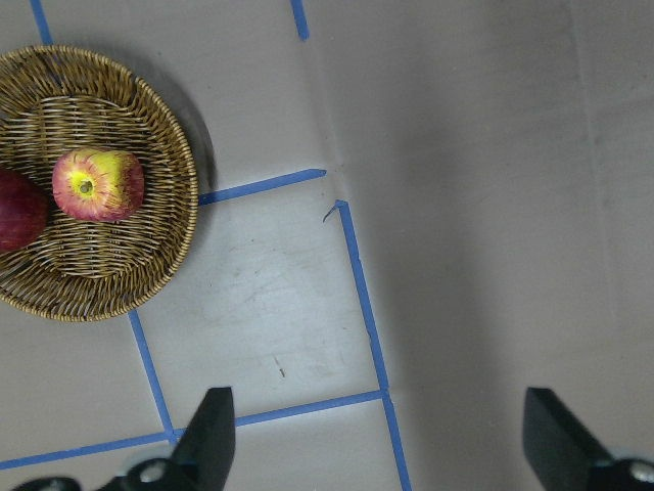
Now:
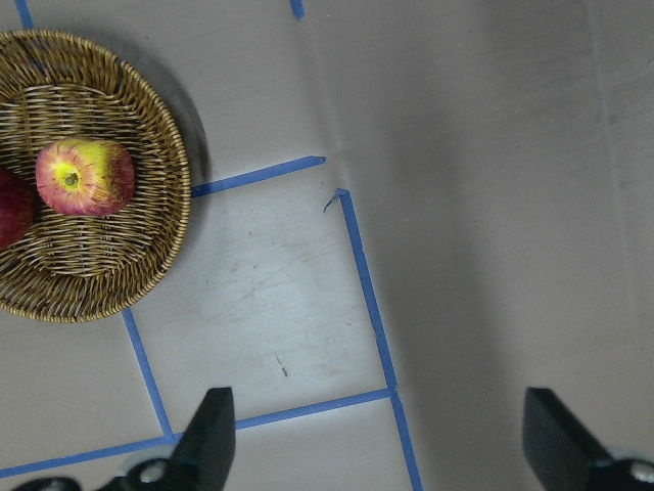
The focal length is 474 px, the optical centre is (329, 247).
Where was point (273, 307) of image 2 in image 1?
[273, 311]
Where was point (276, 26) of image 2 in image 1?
[282, 45]
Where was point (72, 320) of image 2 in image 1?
[81, 319]
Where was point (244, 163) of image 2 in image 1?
[249, 173]
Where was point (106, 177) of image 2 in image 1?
[119, 185]
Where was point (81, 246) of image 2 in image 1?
[91, 248]
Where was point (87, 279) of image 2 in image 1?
[96, 281]
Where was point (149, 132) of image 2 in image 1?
[160, 143]
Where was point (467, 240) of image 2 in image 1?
[458, 252]
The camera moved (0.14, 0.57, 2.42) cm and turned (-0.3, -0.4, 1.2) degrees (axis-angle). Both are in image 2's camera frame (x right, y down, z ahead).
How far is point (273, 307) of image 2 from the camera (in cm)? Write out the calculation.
Same point in image 1: (273, 311)
Lens distortion: small
Without the rotation = (273, 311) rotated by (0.3, 0.4, -1.2) degrees = (278, 310)
Disparity in x = 278 − 273 = 5 px, too small to triangulate
Depth ≈ 46.2 cm
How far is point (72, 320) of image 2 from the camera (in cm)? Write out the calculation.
Same point in image 1: (81, 319)
Lens distortion: small
Without the rotation = (81, 319) rotated by (0.3, 0.4, -1.2) degrees = (87, 321)
Disparity in x = 87 − 72 = 15 px
Pixels from centre = 87 − 329 = -242 px
Depth = (focal length × move right − pixels from centre × move ahead) ÷ disparity = (474 × 0.14 − (-242) × 2.42) ÷ 15 = (66.36 − (-585.64)) ÷ 15 = 652 ÷ 15 = 43.5 cm
